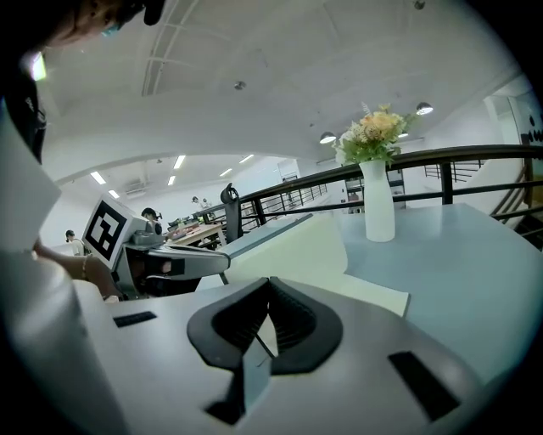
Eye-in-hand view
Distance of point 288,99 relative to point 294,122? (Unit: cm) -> About 110.2 centimeters, straight-line.
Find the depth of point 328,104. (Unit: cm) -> Close to 316.6 centimeters.
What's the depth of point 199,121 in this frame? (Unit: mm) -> The camera is 2123 millimeters from point 199,121.
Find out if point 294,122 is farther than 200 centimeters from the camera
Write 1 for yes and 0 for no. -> 1
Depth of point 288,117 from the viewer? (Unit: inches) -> Estimated at 140.5 inches.
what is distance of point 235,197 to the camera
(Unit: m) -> Estimated at 1.147 meters.
